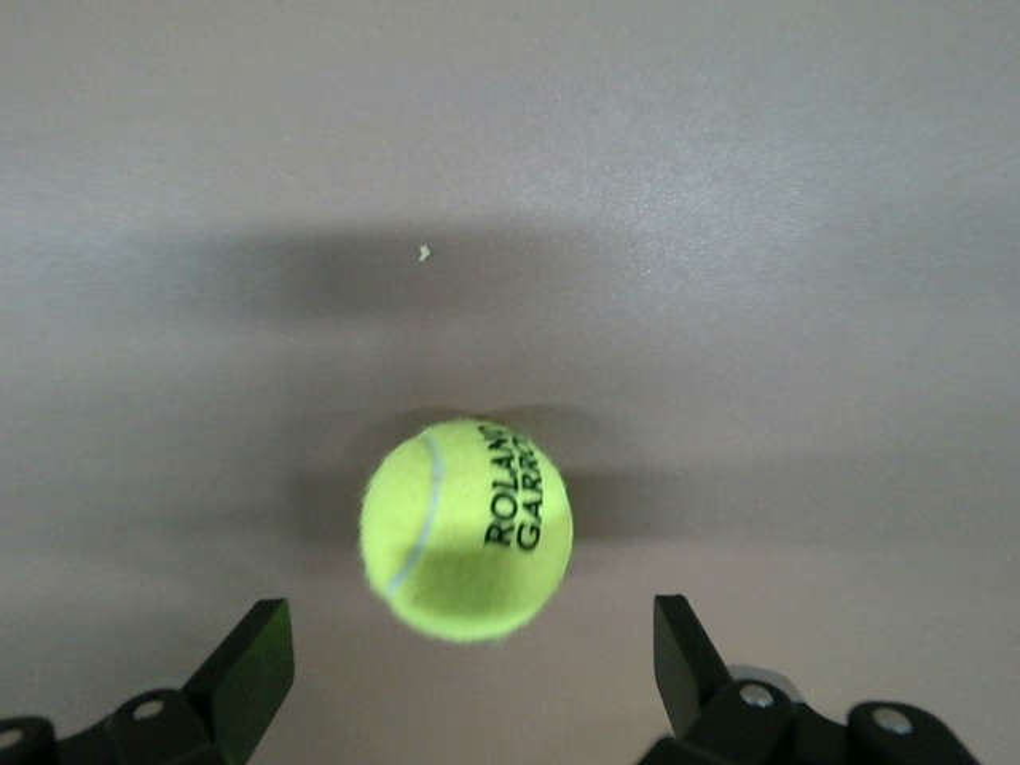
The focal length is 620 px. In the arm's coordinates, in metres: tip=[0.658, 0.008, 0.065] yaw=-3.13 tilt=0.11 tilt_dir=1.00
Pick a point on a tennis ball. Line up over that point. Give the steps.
Tennis ball: at (467, 528)
Where the gripper would land: (475, 599)
Offset right in the image ≈ -0.002 m
Offset up in the image ≈ 0.020 m
Image right, in the arm's axes = (cos(yaw), sin(yaw)) = (cos(-3.13), sin(-3.13)) = (-1.000, -0.012)
Image up, in the arm's axes = (-sin(yaw), cos(yaw)) = (0.012, -1.000)
Move = offset right * image right + offset up * image up = -0.002 * (-1.000, -0.012) + 0.020 * (0.012, -1.000) = (0.002, -0.020) m
Goal = tip + move = (0.658, 0.008) + (0.002, -0.020) = (0.660, -0.012) m
Distance to move = sqrt(0.002^2 + (-0.020)^2) = 0.02010 m
Lined up before moving (within 0.02 m)? 0.02010 >= 0.02, so no
